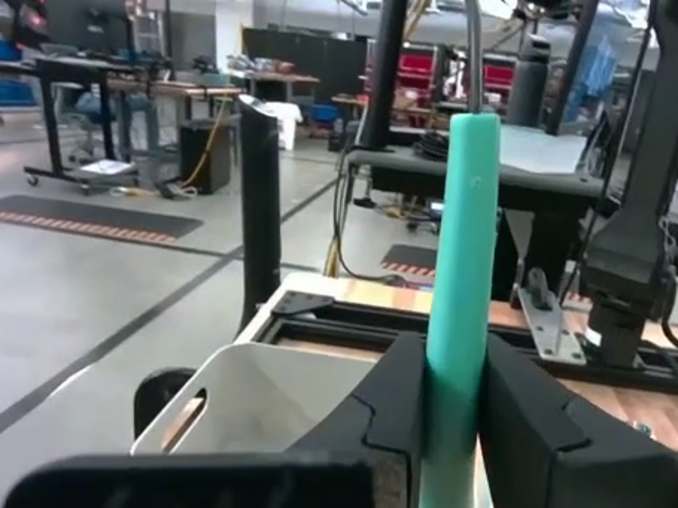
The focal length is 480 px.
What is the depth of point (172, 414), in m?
0.286
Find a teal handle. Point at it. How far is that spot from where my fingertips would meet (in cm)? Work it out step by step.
Where the fingertips would meet: pixel (448, 354), depth: about 11.0 cm
Teal handle: pixel (467, 236), depth: about 8.7 cm
Ahead = object depth - fingertip depth = 8.7 - 11.0 = -2.3 cm
Right of the fingertips: about 0.1 cm
Down from the fingertips: about -2.5 cm
Distance = sqrt(ahead^2 + right^2 + down^2) = sqrt((-2.3)^2 + 0.1^2 + (-2.5)^2) = 3.4 cm
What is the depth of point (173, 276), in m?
2.534
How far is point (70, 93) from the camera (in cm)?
371.4
